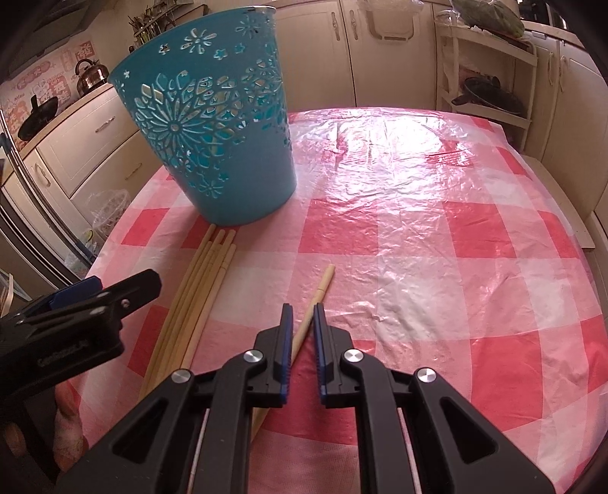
The image puts the spot at (212, 249) at a depth of 17.7 centimeters.
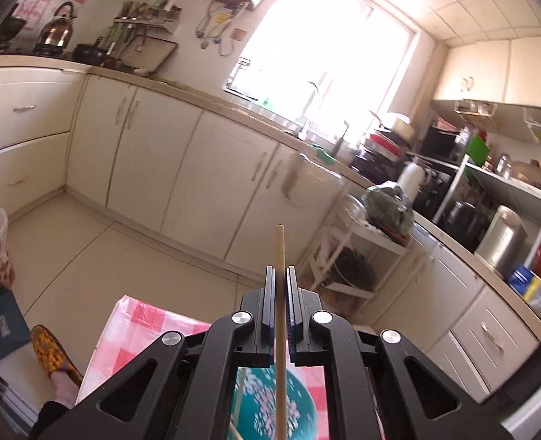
The image puts the spot at (334, 308) at a depth of 101.4 centimeters.
